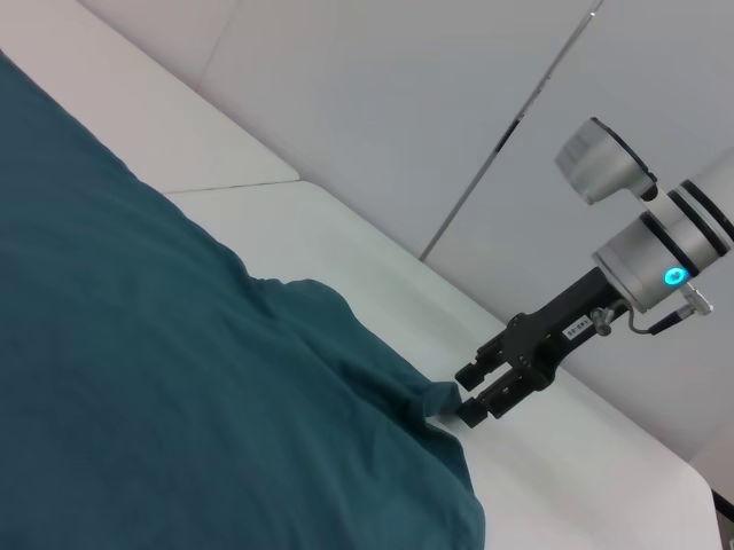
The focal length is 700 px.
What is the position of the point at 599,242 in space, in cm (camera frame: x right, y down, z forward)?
(24.4, -3.7, 71.6)

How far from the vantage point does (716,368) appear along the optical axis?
699 millimetres

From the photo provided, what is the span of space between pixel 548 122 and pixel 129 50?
51.5 cm

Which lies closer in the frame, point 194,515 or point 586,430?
point 194,515

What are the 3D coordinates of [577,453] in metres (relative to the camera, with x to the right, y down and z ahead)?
(0.187, 0.150, 0.604)

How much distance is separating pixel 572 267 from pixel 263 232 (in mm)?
326

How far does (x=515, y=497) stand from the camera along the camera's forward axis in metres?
0.490

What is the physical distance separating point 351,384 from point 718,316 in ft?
1.361

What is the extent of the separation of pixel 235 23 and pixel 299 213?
276mm

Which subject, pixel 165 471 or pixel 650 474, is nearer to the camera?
pixel 165 471

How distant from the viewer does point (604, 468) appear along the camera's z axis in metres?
0.609

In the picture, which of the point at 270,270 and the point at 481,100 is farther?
the point at 481,100

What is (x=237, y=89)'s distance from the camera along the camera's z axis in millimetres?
855

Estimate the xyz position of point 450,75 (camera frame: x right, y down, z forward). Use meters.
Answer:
(0.096, -0.217, 0.745)

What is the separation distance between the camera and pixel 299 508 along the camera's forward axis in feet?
1.177

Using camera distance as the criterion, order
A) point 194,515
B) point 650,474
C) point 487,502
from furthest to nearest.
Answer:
1. point 650,474
2. point 487,502
3. point 194,515

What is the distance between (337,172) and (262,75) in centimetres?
15.0

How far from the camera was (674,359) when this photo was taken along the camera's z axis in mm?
712

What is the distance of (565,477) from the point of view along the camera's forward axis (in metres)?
0.557

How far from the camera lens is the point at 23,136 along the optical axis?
0.532m

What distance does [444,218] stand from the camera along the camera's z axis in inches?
30.60

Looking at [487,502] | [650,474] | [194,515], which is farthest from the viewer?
[650,474]

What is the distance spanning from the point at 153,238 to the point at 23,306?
0.136 meters
